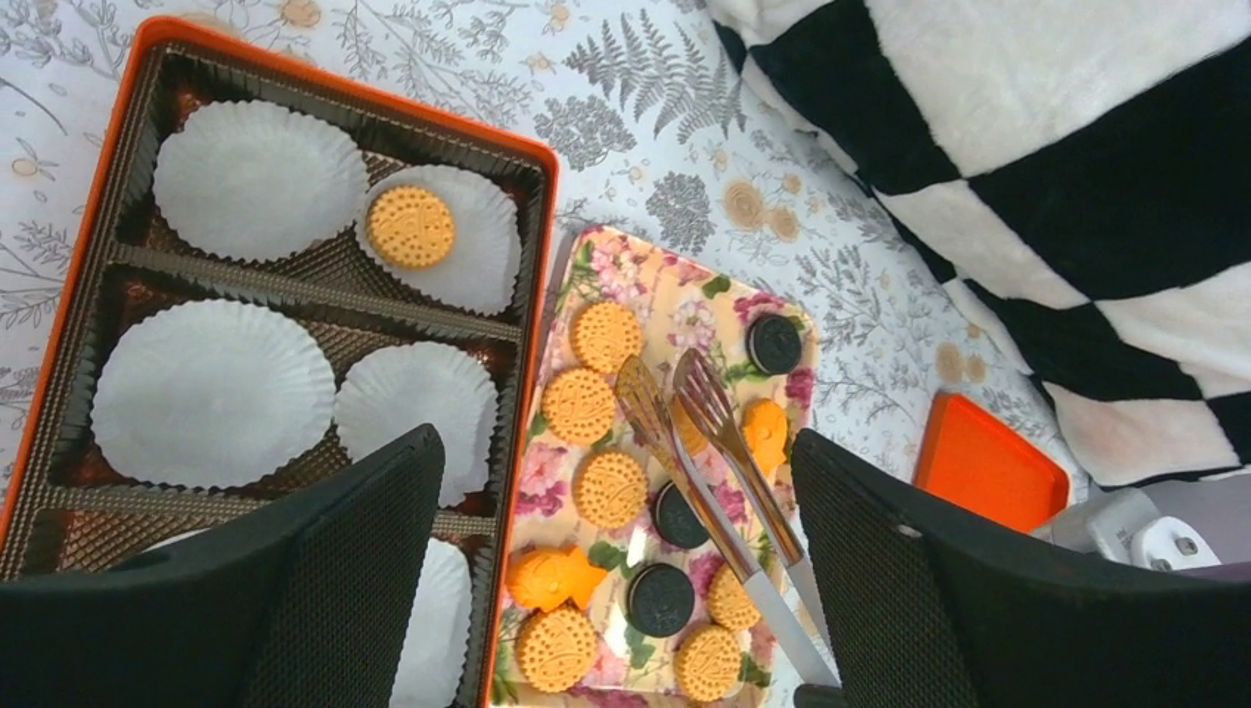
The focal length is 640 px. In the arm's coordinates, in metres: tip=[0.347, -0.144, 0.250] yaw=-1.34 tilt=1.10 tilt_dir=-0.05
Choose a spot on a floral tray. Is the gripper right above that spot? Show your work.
Floral tray: pixel (697, 309)
Spot straight below the gripper: (422, 450)
Error right in the picture: about 0.187 m
Error up in the picture: about 0.103 m
Picture right, in the arm's axes = (cos(yaw), sin(yaw)) = (cos(-1.34), sin(-1.34)) = (0.229, -0.973)
Picture up, in the arm's axes = (-sin(yaw), cos(yaw)) = (0.973, 0.229)
Move = error right * picture right + error up * picture up = 0.187 * (0.229, -0.973) + 0.103 * (0.973, 0.229) = (0.143, -0.158) m
Goal = tip + move = (0.347, -0.144) + (0.143, -0.158) = (0.490, -0.302) m
Length of the move = sqrt(0.143^2 + (-0.158)^2) = 0.213 m
Lined up (within 0.02 m)? 0.213 >= 0.02, so no
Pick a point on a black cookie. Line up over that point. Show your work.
Black cookie: pixel (663, 590)
Spot straight below the gripper: (422, 450)
Error right in the picture: about 0.151 m
Error up in the picture: about -0.088 m
Picture right, in the arm's axes = (cos(yaw), sin(yaw)) = (cos(-1.34), sin(-1.34)) = (0.229, -0.973)
Picture up, in the arm's axes = (-sin(yaw), cos(yaw)) = (0.973, 0.229)
Move = error right * picture right + error up * picture up = 0.151 * (0.229, -0.973) + (-0.088) * (0.973, 0.229) = (-0.051, -0.167) m
Goal = tip + move = (0.347, -0.144) + (-0.051, -0.167) = (0.296, -0.311) m
Length of the move = sqrt((-0.051)^2 + (-0.167)^2) = 0.175 m
Lined up to begin with (within 0.02 m)? 0.175 >= 0.02, so no
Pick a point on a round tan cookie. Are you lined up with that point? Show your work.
Round tan cookie: pixel (558, 640)
Spot straight below the gripper: (422, 450)
Error right in the picture: about 0.081 m
Error up in the picture: about -0.110 m
Picture right, in the arm's axes = (cos(yaw), sin(yaw)) = (cos(-1.34), sin(-1.34)) = (0.229, -0.973)
Picture up, in the arm's axes = (-sin(yaw), cos(yaw)) = (0.973, 0.229)
Move = error right * picture right + error up * picture up = 0.081 * (0.229, -0.973) + (-0.110) * (0.973, 0.229) = (-0.088, -0.104) m
Goal = tip + move = (0.347, -0.144) + (-0.088, -0.104) = (0.259, -0.248) m
Length of the move = sqrt((-0.088)^2 + (-0.104)^2) = 0.136 m
Lined up (within 0.02 m)? 0.136 >= 0.02, so no
